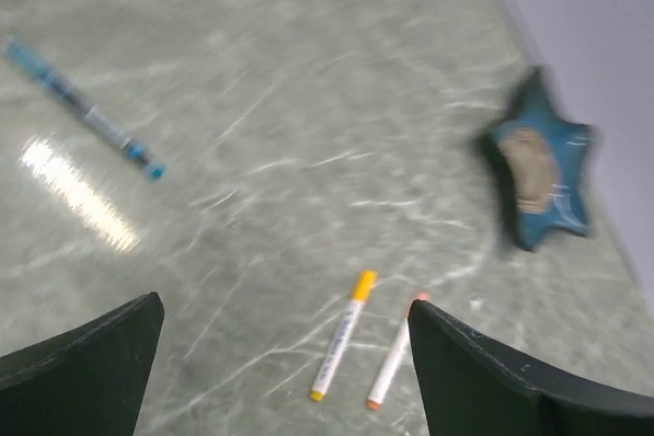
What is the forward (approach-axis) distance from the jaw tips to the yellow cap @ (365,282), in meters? Roughly 0.152m
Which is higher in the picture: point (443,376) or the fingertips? The fingertips
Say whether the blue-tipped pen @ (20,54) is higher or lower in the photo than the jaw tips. Higher
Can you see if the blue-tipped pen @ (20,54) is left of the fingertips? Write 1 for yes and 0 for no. 1
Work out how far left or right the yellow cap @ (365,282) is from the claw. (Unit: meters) Right by 0.062m
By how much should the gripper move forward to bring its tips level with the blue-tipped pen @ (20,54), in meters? Roughly 0.185m
